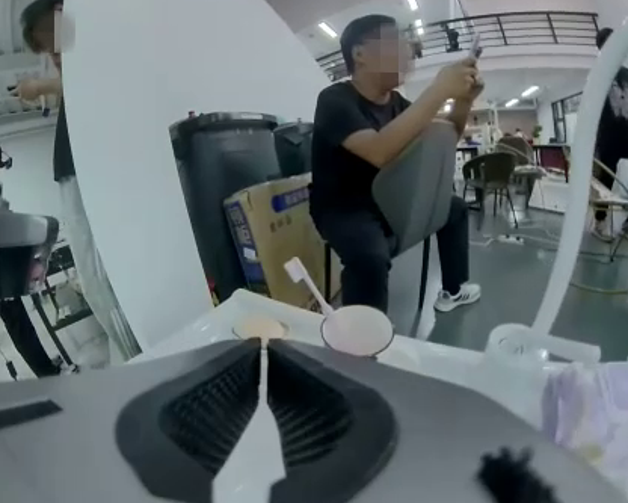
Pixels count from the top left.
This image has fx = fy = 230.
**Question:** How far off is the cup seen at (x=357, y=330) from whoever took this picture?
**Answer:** 9.6 in

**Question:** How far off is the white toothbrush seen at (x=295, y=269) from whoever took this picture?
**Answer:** 10.0 in

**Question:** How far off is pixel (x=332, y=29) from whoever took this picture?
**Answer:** 144.5 in

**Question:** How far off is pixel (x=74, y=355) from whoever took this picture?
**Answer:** 44.2 in

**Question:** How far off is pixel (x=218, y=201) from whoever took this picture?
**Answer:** 34.5 in

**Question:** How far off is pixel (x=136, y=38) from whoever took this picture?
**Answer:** 13.1 in

